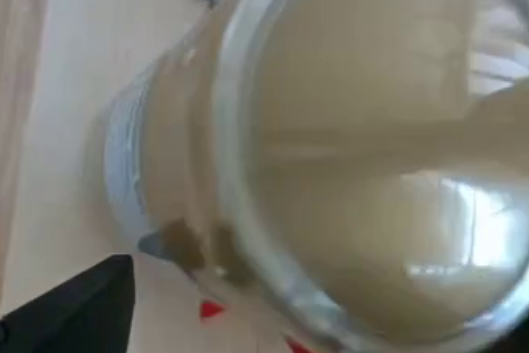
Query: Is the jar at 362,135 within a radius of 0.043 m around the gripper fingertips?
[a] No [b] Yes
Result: a
